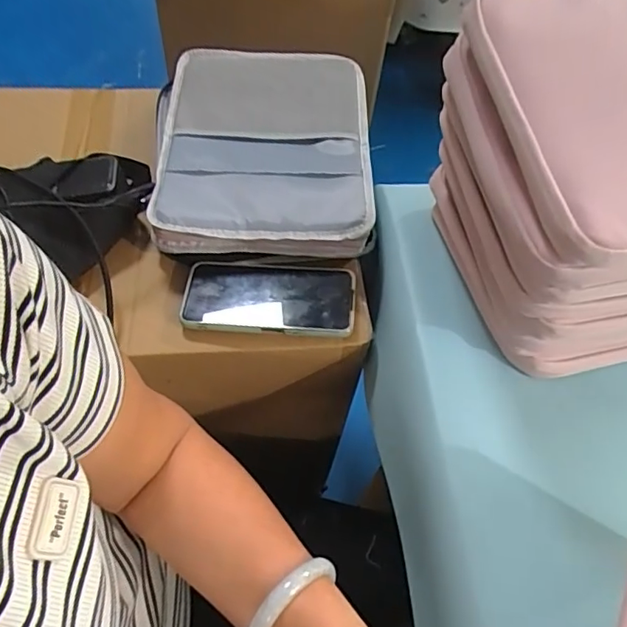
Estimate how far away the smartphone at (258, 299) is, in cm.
52.2
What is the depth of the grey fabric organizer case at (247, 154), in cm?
60.1
